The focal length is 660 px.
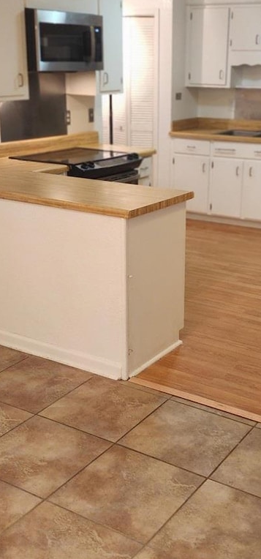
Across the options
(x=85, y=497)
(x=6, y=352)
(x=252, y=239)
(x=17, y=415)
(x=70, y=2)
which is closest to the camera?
(x=85, y=497)

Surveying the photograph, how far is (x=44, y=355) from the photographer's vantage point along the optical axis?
3.71 meters

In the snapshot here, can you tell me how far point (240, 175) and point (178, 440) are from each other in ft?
13.5

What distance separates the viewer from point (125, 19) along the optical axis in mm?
6905

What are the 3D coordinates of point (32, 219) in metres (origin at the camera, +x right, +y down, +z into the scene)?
(-0.52, -0.32, 3.54)

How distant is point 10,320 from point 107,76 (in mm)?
2470

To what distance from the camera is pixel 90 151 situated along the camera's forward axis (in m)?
5.23

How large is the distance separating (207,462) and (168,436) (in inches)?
9.6

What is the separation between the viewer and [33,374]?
3.50m

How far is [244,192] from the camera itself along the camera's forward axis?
653 cm

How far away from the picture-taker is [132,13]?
6.81 metres

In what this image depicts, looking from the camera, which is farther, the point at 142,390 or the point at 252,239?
the point at 252,239

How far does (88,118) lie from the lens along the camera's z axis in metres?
5.65

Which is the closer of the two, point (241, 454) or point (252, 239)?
point (241, 454)

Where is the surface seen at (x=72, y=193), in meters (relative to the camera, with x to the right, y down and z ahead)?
(-0.31, -0.46, 3.52)

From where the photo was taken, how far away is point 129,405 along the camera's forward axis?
124 inches

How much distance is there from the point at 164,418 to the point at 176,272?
0.94 metres

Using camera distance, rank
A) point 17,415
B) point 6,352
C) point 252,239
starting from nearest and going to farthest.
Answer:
point 17,415, point 6,352, point 252,239

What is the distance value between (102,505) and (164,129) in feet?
16.8

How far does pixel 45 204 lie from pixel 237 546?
1918 millimetres

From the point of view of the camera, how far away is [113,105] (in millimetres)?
7282

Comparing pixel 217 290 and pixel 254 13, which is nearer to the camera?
pixel 217 290

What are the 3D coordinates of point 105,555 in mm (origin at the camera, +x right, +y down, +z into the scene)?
(-80, 908, 2227)
